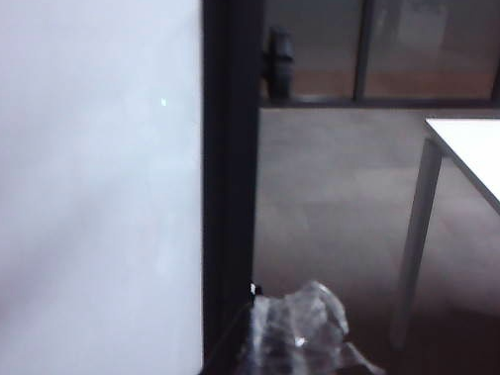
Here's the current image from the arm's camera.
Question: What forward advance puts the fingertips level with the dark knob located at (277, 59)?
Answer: Close to 0.189 m.

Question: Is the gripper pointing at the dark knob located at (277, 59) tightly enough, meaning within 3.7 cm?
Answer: yes

